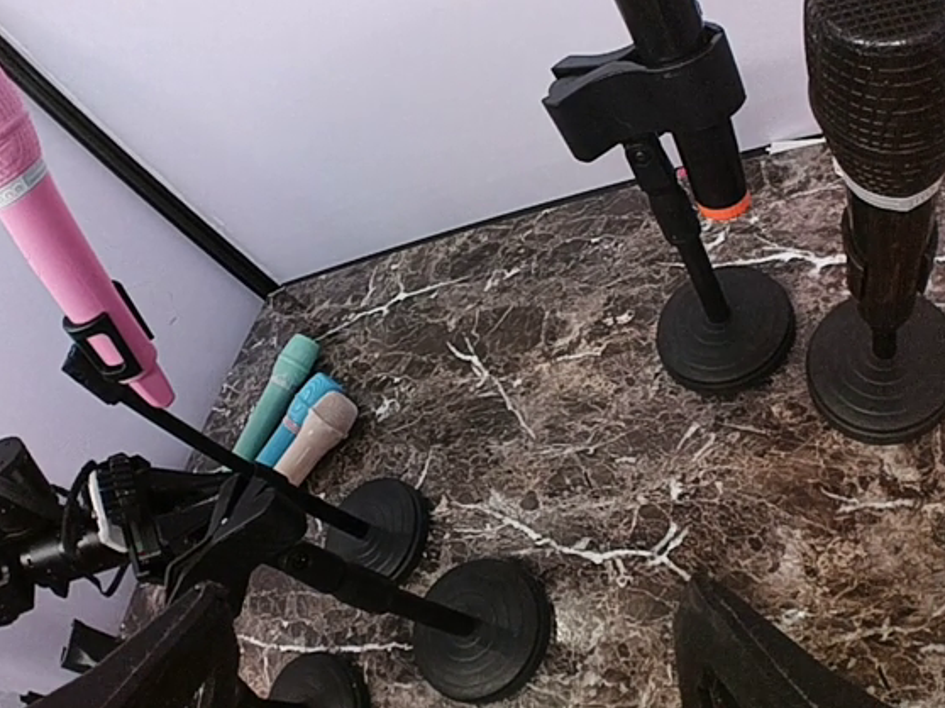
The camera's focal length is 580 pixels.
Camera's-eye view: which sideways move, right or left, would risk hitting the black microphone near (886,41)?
Right.
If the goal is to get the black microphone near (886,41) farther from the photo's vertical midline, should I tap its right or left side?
Left.
